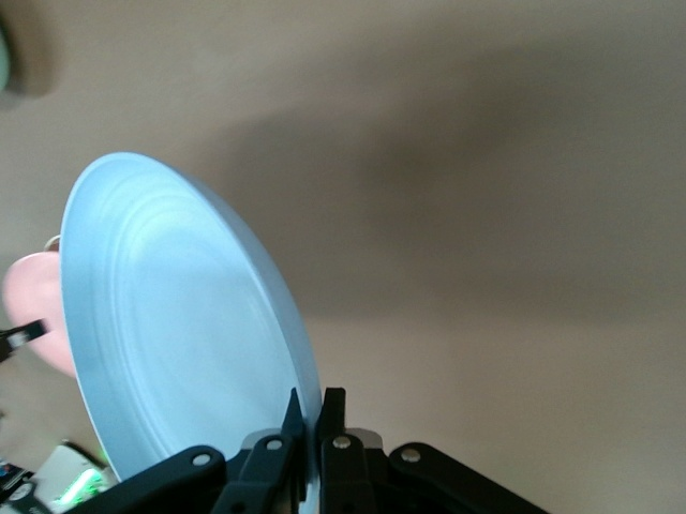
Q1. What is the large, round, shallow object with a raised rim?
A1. A plate

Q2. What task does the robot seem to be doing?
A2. Picking up or moving a plate

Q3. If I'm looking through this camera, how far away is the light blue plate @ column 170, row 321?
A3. 0.224 meters

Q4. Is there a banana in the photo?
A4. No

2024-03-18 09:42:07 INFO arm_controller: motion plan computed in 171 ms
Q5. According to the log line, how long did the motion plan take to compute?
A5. 171 ms

